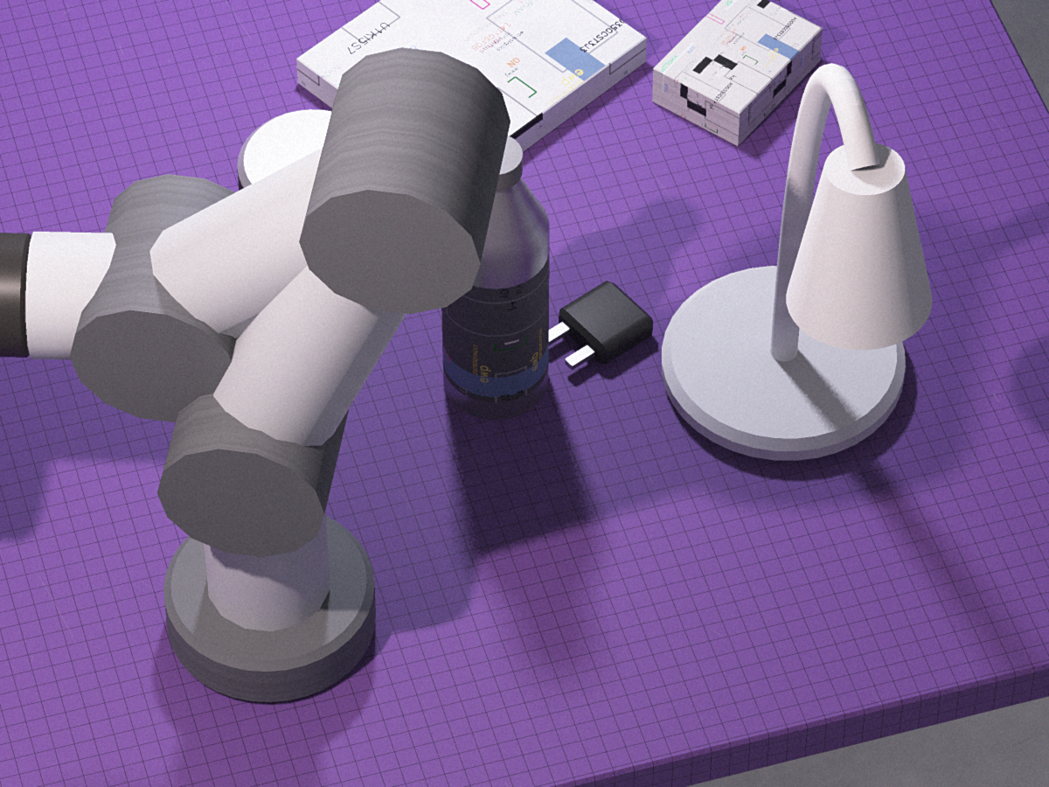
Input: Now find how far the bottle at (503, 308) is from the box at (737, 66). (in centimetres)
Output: The box at (737, 66) and the bottle at (503, 308) are 29 cm apart.
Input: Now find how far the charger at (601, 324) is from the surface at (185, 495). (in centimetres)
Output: The surface at (185, 495) and the charger at (601, 324) are 35 cm apart.
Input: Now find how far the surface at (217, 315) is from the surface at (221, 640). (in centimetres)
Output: The surface at (221, 640) and the surface at (217, 315) are 22 cm apart.
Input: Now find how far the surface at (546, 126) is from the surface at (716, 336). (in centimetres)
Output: The surface at (716, 336) and the surface at (546, 126) are 20 cm apart.
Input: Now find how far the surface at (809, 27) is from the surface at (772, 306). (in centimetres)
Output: The surface at (772, 306) and the surface at (809, 27) are 21 cm apart.
